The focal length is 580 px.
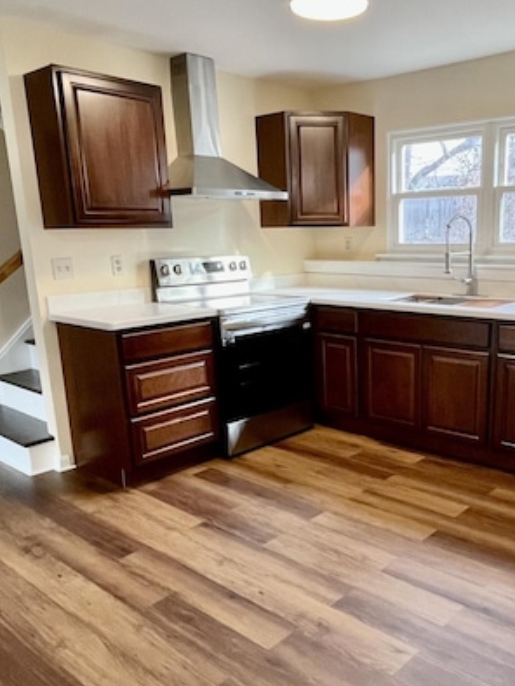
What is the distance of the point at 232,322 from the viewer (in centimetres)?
359

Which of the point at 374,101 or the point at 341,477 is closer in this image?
the point at 341,477

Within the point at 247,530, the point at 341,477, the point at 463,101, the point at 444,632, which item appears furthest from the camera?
the point at 463,101

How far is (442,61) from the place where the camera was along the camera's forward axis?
12.7 feet

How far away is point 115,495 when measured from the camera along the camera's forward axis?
3242mm

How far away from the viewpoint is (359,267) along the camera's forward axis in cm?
452

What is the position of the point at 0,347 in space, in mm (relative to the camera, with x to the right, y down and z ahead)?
(-1684, 61, 4368)

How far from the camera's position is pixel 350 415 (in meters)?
3.94

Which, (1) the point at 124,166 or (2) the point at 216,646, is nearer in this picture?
(2) the point at 216,646

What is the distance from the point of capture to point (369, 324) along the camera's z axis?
12.2ft

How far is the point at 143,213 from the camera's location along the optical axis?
12.0 feet

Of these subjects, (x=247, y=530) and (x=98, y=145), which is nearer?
(x=247, y=530)

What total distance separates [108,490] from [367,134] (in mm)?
3042

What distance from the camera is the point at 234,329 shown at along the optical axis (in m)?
3.60

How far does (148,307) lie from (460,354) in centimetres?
190

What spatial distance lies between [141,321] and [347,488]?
4.58ft

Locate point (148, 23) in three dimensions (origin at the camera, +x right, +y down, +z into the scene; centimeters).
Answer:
(-52, -166, 336)

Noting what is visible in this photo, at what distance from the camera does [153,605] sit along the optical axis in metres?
2.22

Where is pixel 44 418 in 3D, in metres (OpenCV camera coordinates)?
(-1.25, 0.49, 3.83)

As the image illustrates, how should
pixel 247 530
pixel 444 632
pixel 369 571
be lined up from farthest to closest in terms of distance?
pixel 247 530 > pixel 369 571 > pixel 444 632

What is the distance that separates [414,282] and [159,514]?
7.87ft

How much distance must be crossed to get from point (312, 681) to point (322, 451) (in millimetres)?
2000

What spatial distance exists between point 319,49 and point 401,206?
122 centimetres
